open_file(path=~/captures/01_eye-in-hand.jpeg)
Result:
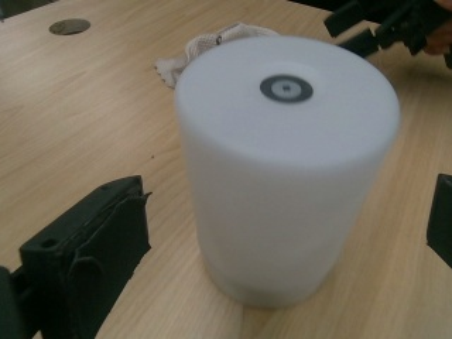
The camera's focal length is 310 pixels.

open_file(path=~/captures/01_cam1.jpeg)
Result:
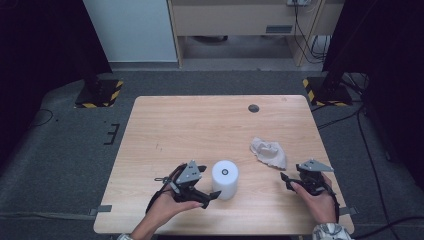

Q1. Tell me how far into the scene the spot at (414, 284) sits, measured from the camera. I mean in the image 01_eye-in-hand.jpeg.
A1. The depth of the spot at (414, 284) is 7.0 inches.

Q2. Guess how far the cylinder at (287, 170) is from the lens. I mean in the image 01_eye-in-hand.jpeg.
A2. From where the picture was taken, the cylinder at (287, 170) is about 3.6 inches away.

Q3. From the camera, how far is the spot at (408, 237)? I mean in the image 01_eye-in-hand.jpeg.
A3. Relative to the camera, the spot at (408, 237) sits at a depth of 7.8 inches.

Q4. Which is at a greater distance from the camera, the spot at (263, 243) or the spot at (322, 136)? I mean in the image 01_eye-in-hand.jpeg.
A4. Of the spot at (263, 243) and the spot at (322, 136), the more remote from the camera is the spot at (263, 243).

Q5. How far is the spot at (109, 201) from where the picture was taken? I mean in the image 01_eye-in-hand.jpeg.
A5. The camera is separated from the spot at (109, 201) by 3.0 inches.

